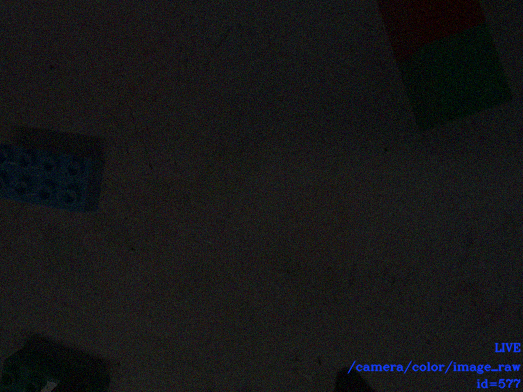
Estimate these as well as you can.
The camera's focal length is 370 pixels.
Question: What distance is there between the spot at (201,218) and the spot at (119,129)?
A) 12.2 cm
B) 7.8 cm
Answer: B

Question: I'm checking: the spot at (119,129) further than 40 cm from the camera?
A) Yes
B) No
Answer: B

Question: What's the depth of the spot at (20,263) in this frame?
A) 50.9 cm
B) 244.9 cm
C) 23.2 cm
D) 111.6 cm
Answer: C

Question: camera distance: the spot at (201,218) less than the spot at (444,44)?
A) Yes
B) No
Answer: B

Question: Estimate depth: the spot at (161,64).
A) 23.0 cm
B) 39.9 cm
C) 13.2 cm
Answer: A

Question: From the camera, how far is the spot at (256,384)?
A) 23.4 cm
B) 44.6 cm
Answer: A

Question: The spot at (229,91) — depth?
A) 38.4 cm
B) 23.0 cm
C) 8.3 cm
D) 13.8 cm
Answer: B

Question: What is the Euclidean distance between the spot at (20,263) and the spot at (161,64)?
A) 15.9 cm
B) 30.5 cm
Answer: A

